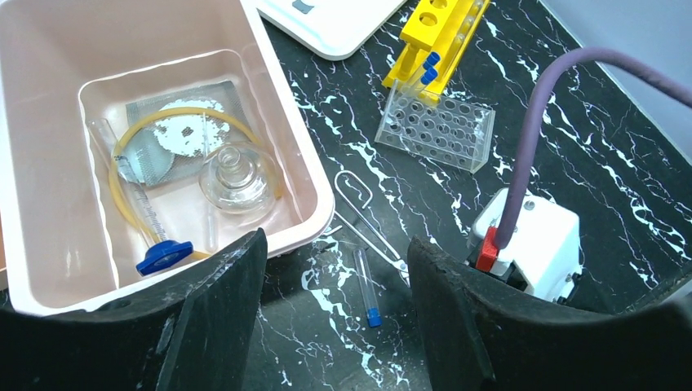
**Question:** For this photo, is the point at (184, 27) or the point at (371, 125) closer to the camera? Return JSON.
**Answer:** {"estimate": "point at (184, 27)"}

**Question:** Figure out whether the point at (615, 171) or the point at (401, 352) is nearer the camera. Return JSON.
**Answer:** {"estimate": "point at (401, 352)"}

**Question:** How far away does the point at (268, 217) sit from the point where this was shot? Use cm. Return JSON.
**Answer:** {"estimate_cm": 39.0}

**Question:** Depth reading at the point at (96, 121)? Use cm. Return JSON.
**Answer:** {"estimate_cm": 37.5}

